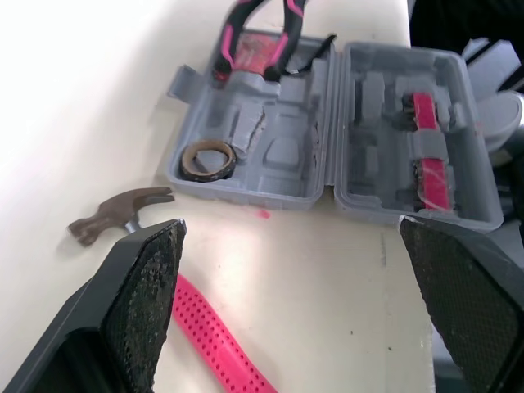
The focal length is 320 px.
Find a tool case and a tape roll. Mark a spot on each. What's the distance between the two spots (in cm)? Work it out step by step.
Tool case: pixel (330, 126), depth ≈ 26.4 cm
Tape roll: pixel (190, 173), depth ≈ 23.3 cm
Offset in the image plane ≈ 11.6 cm
Depth offset = 26.4 - 23.3 = 3.1 cm
Straight-line distance = √(offset in the image plane² + depth offset²) = √(11.6² + 3.1²) = 12.0 cm
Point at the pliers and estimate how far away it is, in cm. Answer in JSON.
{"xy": [232, 29], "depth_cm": 29.9}
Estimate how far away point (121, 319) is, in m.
0.060
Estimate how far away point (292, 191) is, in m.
0.241
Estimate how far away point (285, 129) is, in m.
0.275
